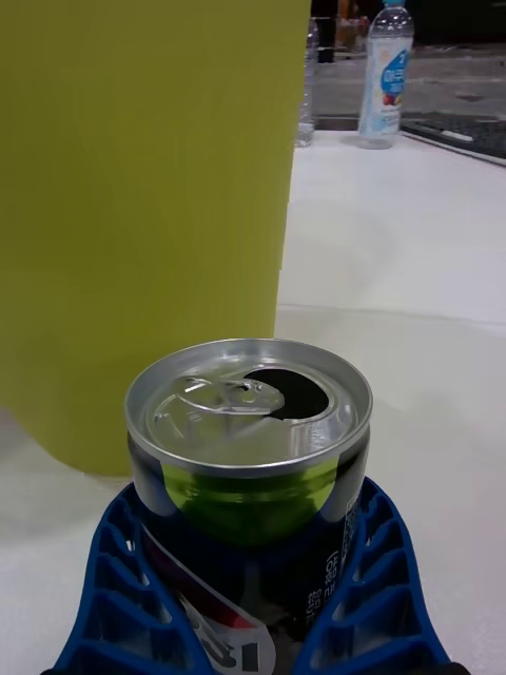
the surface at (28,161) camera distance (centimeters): 11
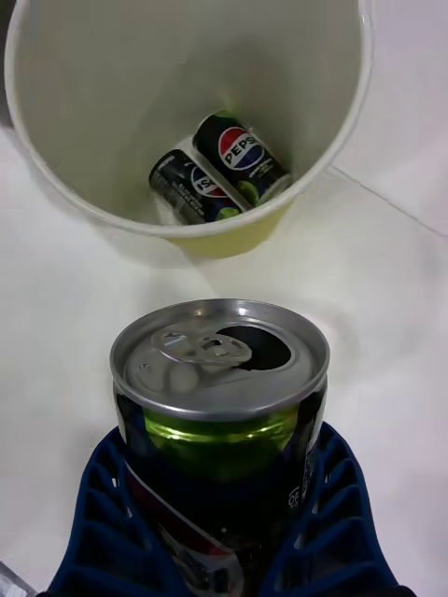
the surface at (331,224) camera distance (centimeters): 41
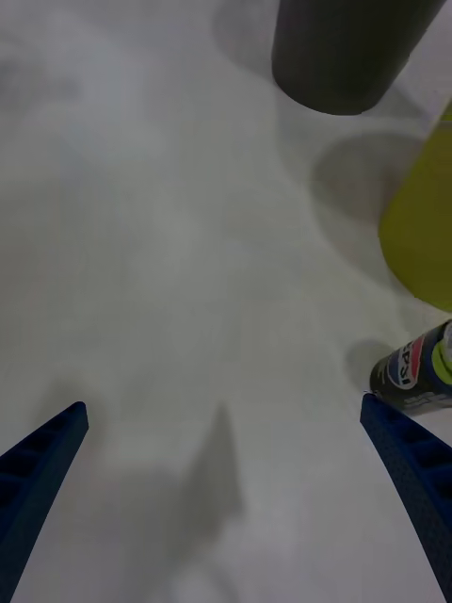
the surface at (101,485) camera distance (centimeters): 25
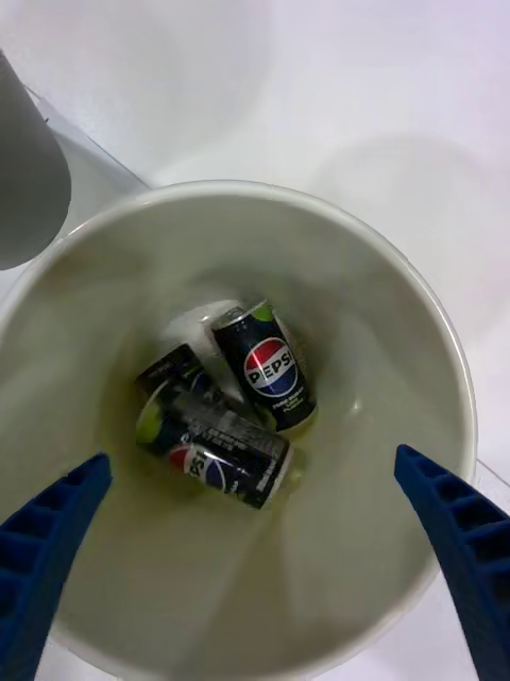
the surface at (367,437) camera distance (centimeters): 27
